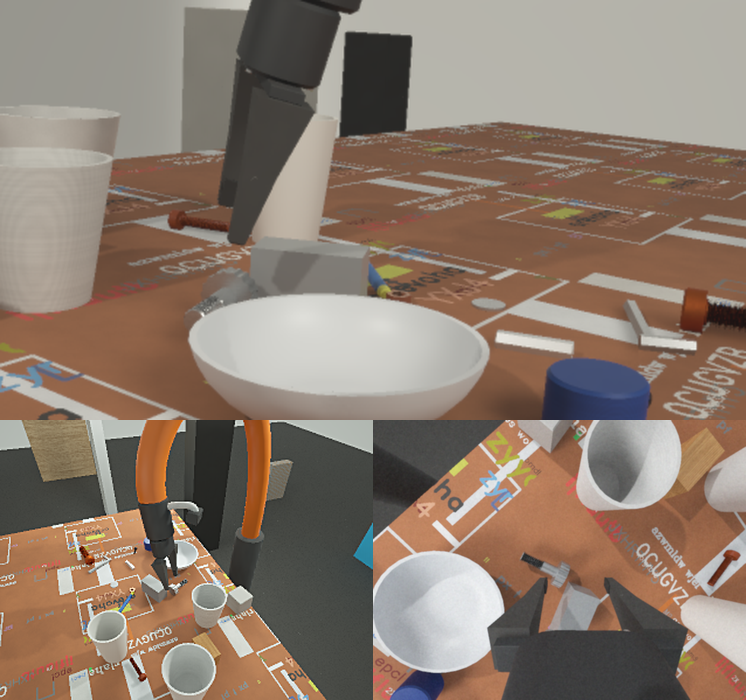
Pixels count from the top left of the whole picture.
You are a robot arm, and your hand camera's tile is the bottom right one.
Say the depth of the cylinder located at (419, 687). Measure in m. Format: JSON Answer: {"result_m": 0.183}
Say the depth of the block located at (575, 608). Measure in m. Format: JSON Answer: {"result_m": 0.180}
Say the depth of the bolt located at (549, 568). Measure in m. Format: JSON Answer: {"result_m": 0.191}
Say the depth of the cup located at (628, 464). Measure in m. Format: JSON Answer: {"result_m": 0.181}
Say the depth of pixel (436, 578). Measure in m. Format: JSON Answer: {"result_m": 0.194}
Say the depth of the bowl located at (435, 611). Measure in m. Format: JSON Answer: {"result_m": 0.198}
